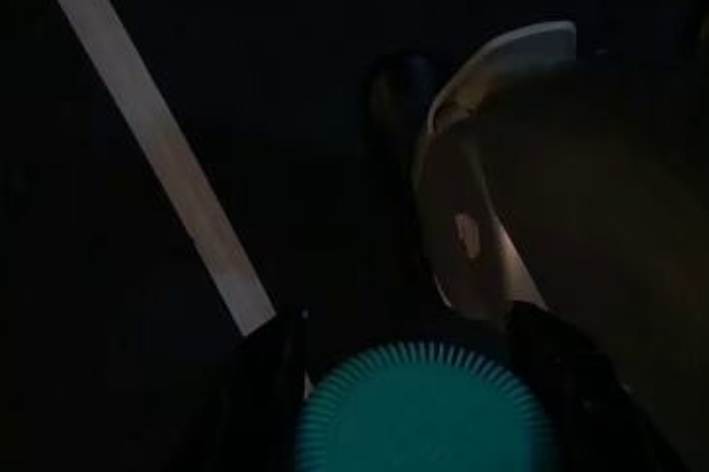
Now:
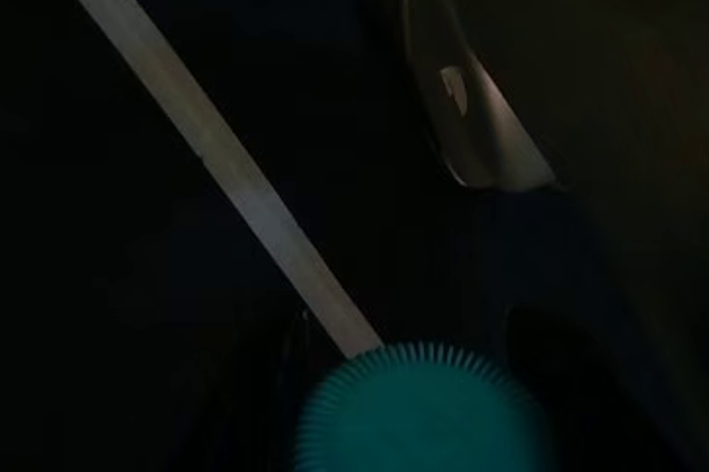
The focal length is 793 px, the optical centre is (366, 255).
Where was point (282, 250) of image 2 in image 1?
hidden
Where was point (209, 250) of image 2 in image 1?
[186, 327]
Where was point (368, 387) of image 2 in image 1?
on the gripper
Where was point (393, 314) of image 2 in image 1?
hidden
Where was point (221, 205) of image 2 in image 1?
[204, 286]
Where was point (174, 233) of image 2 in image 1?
[154, 306]
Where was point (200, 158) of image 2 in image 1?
[191, 238]
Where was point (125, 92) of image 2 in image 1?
[130, 166]
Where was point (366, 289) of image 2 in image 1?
hidden
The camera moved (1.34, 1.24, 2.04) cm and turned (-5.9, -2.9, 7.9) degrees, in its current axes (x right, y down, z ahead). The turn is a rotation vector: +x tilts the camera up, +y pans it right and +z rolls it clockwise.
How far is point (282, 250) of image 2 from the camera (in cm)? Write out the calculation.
In image 1: hidden, so can't triangulate
Estimated depth ≈ 55.1 cm
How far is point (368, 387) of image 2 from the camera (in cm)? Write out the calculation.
In image 1: it moves with the camera, so can't triangulate
Estimated depth ≈ 8.4 cm
